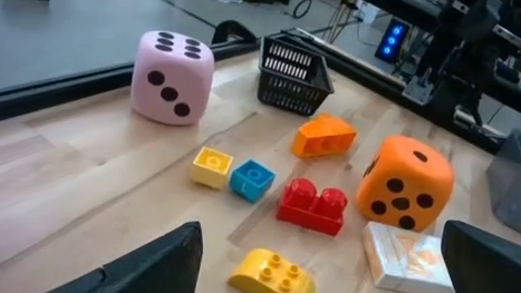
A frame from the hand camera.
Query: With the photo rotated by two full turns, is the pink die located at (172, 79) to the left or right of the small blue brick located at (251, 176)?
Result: Left
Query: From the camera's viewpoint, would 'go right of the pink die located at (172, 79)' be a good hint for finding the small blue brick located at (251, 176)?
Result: Yes
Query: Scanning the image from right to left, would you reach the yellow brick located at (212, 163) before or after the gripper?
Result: After
